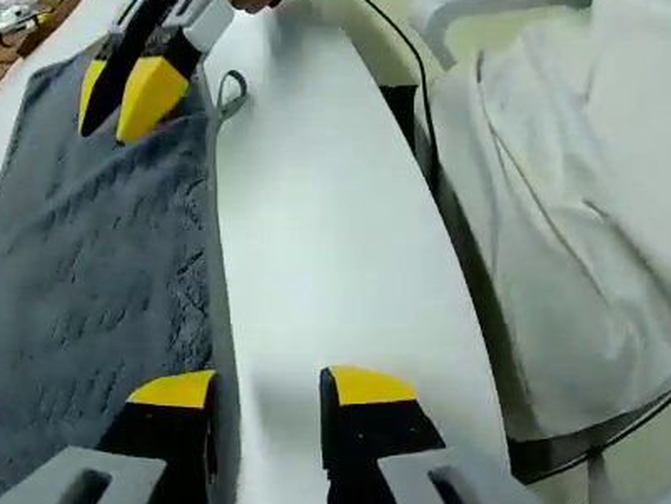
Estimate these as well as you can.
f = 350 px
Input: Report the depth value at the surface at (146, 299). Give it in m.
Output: Approximately 0.161 m.
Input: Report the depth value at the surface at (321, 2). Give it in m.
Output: Approximately 0.237 m.
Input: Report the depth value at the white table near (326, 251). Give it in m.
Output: Approximately 0.152 m.
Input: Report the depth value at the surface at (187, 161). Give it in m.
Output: Approximately 0.192 m.
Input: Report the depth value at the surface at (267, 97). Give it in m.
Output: Approximately 0.202 m.
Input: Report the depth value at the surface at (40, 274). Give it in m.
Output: Approximately 0.195 m.
